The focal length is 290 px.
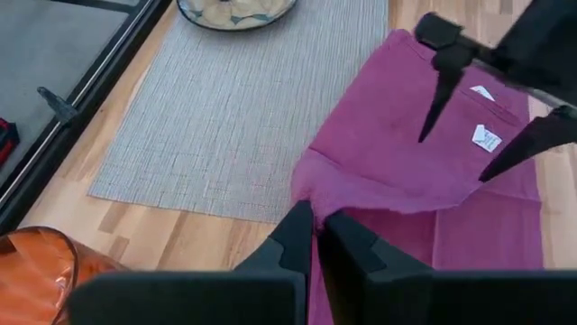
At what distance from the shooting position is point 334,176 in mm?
355

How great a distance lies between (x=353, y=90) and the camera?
406mm

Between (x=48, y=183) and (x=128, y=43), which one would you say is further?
(x=128, y=43)

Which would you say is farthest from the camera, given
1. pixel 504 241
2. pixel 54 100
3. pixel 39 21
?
pixel 39 21

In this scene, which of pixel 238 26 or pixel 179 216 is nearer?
pixel 179 216

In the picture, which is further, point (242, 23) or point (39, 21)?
point (39, 21)

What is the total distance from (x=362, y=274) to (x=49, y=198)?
1.423 ft

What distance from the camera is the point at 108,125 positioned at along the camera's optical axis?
40.4 cm

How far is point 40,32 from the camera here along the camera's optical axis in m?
1.77

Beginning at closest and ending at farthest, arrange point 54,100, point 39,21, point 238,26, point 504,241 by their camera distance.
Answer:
point 504,241 → point 54,100 → point 238,26 → point 39,21

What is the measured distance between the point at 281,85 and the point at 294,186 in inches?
6.31

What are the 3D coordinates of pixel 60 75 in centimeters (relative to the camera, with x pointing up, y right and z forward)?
(49.5, -126.7, 159.1)

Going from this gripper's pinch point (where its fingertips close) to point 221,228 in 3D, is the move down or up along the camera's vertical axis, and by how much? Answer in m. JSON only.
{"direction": "down", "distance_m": 0.053}

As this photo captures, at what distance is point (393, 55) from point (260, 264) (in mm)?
444

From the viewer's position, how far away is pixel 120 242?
13.03 inches

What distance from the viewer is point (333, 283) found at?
82mm

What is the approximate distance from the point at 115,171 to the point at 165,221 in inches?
3.97

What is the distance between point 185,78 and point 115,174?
0.17 metres

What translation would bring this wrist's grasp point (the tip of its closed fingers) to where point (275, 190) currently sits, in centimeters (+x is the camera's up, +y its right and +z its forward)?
(-1.1, -2.9, 24.3)

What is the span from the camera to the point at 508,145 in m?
0.26

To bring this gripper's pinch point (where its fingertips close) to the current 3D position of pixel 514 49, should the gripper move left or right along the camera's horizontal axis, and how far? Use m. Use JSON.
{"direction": "right", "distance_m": 0.161}

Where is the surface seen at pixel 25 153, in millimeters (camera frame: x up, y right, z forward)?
(16, -339, 370)

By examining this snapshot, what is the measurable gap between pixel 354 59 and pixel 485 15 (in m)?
0.24

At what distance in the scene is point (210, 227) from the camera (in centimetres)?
33.5

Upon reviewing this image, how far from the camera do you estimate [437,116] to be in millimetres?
266

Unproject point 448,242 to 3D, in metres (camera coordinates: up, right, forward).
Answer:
(-0.084, 0.172, 0.316)

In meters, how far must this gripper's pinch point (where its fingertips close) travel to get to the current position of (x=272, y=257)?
0.05
